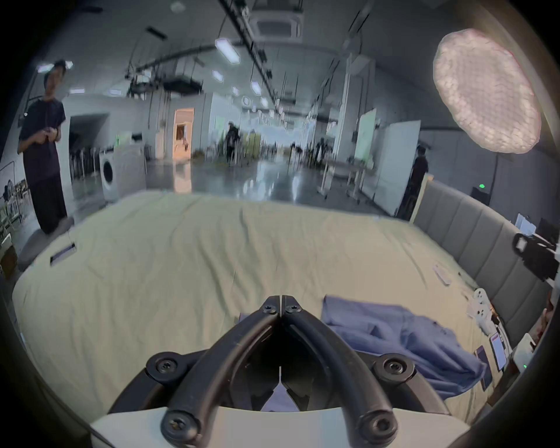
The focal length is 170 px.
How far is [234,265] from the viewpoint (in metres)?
0.428

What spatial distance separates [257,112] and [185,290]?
7.497 m

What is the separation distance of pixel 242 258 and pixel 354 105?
6.278 meters

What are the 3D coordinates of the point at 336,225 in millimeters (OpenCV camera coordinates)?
(270, 2, 772)

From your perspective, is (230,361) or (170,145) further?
(170,145)

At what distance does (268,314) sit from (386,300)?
0.440 meters

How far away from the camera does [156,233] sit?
490 millimetres

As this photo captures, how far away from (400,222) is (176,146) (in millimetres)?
7963

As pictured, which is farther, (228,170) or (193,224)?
(228,170)

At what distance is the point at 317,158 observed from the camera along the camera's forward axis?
21.513 feet

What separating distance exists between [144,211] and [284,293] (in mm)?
747

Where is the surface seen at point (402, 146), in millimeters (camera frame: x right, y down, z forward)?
(2202, -1407, 2260)

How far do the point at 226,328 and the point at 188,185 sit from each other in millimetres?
3185

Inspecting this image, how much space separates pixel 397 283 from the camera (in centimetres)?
42.7

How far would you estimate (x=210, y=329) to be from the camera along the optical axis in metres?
0.255

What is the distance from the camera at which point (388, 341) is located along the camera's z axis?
25.4 cm

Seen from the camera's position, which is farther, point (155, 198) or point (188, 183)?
point (188, 183)

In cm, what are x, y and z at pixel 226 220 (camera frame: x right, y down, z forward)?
(-22.0, -1.6, 65.4)

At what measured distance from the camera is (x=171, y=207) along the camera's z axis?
694mm

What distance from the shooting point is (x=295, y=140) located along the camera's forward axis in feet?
20.912

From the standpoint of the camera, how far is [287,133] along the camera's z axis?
20.589ft

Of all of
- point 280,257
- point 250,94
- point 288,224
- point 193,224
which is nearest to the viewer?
point 280,257

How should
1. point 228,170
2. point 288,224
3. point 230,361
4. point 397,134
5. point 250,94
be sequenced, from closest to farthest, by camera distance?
point 230,361, point 288,224, point 397,134, point 228,170, point 250,94
